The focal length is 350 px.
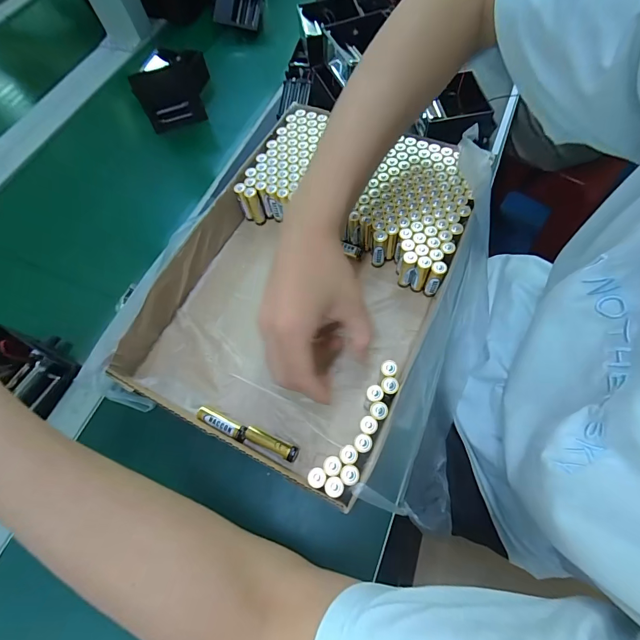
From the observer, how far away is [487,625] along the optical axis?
163 mm

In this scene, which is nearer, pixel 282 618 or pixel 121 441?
pixel 282 618

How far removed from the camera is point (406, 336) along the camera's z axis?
343mm

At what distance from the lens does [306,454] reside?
1.017 ft

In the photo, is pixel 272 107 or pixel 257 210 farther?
pixel 272 107

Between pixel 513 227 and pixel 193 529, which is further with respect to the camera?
pixel 513 227

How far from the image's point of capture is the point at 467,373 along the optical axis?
0.402 meters

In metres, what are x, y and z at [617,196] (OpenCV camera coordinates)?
(0.214, -0.089, 0.249)

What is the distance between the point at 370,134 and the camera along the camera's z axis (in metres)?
0.296

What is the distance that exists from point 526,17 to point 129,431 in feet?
1.505

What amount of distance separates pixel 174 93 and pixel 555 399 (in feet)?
2.008

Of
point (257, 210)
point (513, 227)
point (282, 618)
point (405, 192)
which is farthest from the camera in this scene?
point (513, 227)

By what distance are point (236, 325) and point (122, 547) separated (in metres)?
0.211

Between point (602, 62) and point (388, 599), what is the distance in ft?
1.144

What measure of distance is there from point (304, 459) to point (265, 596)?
0.374 ft

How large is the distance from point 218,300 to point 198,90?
0.367 meters

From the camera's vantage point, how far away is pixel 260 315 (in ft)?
0.908

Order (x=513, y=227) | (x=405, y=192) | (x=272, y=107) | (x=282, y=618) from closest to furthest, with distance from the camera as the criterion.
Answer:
(x=282, y=618), (x=405, y=192), (x=272, y=107), (x=513, y=227)

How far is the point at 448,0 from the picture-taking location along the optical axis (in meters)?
0.251

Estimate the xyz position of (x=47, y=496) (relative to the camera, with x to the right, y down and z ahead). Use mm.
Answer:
(-161, 105, 204)

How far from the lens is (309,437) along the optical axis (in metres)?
0.315

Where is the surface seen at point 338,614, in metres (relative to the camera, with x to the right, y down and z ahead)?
(0.010, 0.156, 0.183)

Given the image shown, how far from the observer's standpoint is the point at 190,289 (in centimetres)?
39.3
